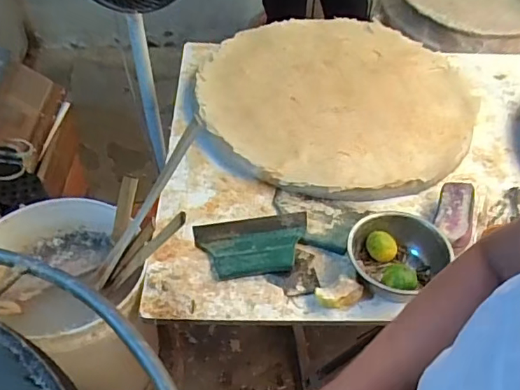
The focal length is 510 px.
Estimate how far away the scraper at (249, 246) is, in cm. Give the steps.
Opposite edges: (194, 243), (306, 228)
Actual size ≈ 18.9 cm
Size in the image = √((306 - 194)² + (243 - 228)²) = 113 px
Depth = focal length · actual size / size in the image = 510 · 18.9 / 113 = 85.3 cm
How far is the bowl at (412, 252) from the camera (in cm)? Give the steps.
Opposite edges: (363, 217), (424, 285)
Actual size ≈ 15.1 cm
Size in the image = √((424 - 363)² + (285 - 217)²) = 91 px
Depth = focal length · actual size / size in the image = 510 · 15.1 / 91 = 84.6 cm
